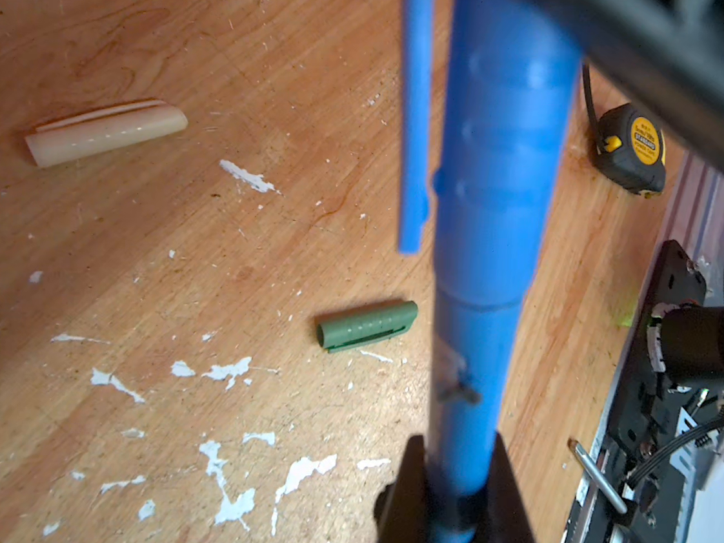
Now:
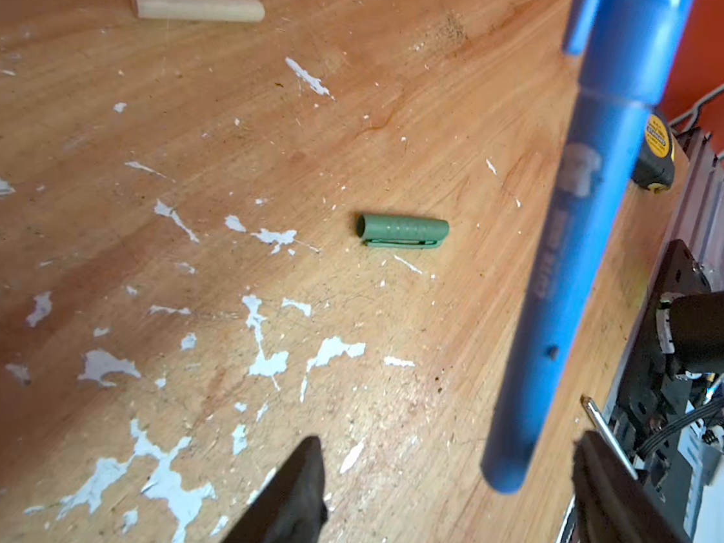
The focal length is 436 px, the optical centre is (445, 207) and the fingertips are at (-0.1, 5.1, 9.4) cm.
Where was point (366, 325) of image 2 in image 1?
[335, 435]
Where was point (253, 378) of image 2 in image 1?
[220, 526]
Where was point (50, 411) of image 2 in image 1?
out of view
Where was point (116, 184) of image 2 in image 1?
[44, 365]
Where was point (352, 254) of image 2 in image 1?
[315, 363]
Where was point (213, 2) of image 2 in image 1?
[121, 127]
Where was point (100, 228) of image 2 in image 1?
[34, 420]
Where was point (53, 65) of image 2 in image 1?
out of view
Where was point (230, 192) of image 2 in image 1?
[172, 336]
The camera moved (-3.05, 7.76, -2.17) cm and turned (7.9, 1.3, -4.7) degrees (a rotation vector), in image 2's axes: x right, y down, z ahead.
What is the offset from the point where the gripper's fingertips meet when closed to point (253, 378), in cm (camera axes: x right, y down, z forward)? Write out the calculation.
Match in image 1: (220, 526)
Lens distortion: small
With the camera's turn undone = (220, 526) rotated by (-7.9, -1.3, 4.7) degrees = (147, 611)
Disparity in y = 611 - 378 = 233 px
Pixels from centre = 611 - 207 = 404 px
Depth = (focal length · move down - pixels from centre · move ahead) / disparity = (436 · 7.76 - 404 · (-2.17)) / 233 = (3383.36 - (-876.68)) / 233 = 4260.04 / 233 = 18.3 cm
Right of the camera ≈ -8.1 cm
Down from the camera ≈ 6.7 cm
From the fingertips = (right, down, depth) - fingertips = (-8.1, 6.7, 18.3) - (-0.1, 5.1, 9.4) = (-8.0, 1.6, 8.9) cm
If I closed now, would that point be between the fingertips? no
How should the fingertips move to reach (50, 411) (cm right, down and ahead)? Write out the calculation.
Match in image 1: out of view, so can't triangulate
Depth ≈ 15.2 cm
Right of the camera ≈ -13.9 cm
Down from the camera ≈ 6.7 cm
From the fingertips = (right, down, depth) - fingertips = (-13.9, 6.7, 15.2) - (-0.1, 5.1, 9.4) = (-13.8, 1.6, 5.8) cm
If I closed now, would that point be between the fingertips? no
